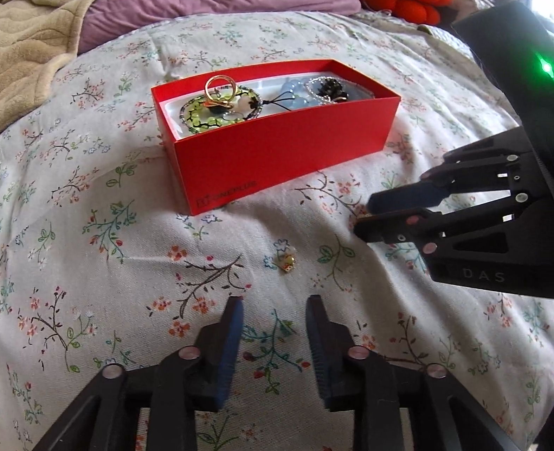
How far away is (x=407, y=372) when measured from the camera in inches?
2.69

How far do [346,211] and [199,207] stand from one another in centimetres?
9.7

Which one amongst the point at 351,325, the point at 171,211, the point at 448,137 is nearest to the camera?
the point at 351,325

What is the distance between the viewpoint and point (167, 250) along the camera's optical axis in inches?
5.58

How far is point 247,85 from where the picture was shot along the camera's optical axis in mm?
196

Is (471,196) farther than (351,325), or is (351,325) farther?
(471,196)

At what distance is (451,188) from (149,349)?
195mm

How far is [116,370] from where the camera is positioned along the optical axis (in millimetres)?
60

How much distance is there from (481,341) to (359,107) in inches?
7.03

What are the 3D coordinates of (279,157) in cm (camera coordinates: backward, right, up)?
(-16.3, 0.2, 4.4)

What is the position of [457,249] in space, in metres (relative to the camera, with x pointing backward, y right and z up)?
(-0.093, 0.079, -0.010)

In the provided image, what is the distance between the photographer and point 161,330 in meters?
0.116

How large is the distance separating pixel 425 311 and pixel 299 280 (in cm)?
7.9

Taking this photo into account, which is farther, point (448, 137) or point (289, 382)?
point (448, 137)

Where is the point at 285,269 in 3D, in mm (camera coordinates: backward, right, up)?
(-145, 5, -25)

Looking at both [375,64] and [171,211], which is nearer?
[171,211]

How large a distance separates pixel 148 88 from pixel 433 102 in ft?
1.268

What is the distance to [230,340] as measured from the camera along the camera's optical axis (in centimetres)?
8.5

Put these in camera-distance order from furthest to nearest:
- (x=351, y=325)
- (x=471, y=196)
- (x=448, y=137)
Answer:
(x=448, y=137) > (x=471, y=196) > (x=351, y=325)

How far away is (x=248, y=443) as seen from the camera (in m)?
0.085

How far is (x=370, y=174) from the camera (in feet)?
0.640

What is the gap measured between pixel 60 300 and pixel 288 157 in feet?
0.592

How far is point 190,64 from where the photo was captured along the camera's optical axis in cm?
28.8
